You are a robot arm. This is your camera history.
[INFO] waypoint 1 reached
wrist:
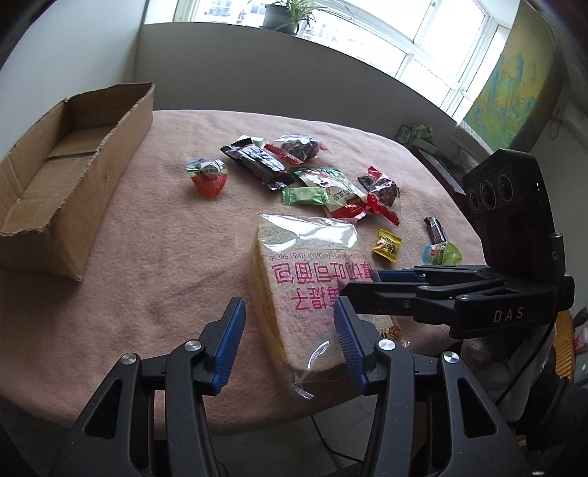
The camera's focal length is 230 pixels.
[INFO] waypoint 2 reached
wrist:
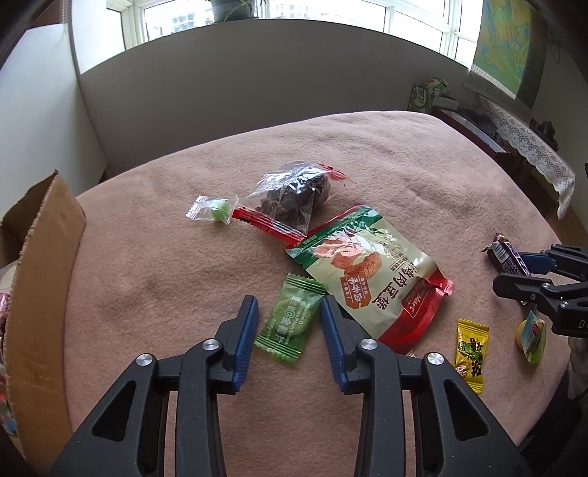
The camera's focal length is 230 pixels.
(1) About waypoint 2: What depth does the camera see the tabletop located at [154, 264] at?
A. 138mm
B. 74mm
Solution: A
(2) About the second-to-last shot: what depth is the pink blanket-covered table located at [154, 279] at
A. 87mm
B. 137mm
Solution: B
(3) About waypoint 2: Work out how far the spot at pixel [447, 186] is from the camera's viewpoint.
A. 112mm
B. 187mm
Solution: B
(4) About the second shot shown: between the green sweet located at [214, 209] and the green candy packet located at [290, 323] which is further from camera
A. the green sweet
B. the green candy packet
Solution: A
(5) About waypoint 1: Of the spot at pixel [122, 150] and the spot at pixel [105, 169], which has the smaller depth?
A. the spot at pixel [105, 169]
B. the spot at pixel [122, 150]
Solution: A
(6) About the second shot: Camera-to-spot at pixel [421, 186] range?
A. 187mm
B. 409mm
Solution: A
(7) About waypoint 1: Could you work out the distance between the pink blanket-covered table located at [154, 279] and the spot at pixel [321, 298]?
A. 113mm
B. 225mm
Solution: A
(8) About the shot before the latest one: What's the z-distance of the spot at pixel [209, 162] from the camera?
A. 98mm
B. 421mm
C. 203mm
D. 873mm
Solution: C
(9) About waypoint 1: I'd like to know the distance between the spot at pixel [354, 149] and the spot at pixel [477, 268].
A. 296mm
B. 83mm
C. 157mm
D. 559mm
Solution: A
